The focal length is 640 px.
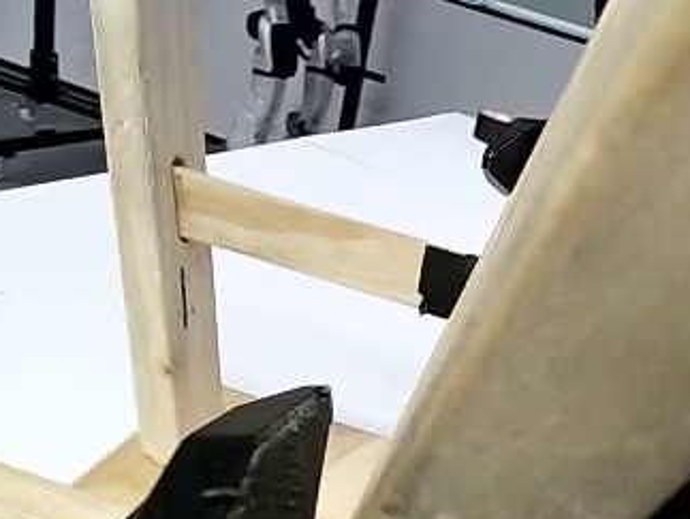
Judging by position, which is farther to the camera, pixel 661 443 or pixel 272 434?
pixel 272 434

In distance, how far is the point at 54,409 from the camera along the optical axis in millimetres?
341

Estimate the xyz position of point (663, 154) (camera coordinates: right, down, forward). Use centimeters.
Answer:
(3.0, -1.0, 5.8)

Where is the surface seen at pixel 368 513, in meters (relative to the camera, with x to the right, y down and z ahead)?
(0.002, 0.028, 0.069)

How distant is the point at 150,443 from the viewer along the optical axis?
0.309m

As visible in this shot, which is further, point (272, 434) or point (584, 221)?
point (272, 434)

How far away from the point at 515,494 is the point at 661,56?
0.142 ft

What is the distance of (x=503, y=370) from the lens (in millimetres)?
56

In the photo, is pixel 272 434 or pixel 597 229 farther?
pixel 272 434

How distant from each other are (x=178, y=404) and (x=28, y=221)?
0.294 m

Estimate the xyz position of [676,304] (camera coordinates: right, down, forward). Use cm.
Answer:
(2.7, 0.3, 4.9)

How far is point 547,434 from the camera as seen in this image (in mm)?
56

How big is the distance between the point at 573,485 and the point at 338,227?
20.1 cm

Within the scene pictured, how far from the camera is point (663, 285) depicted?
4.9 cm

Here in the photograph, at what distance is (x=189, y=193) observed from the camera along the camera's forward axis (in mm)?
267

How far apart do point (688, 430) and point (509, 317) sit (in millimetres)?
19

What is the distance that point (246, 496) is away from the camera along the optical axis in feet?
0.221

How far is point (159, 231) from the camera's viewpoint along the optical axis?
26.8 centimetres

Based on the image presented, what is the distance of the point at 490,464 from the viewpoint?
5.9 centimetres
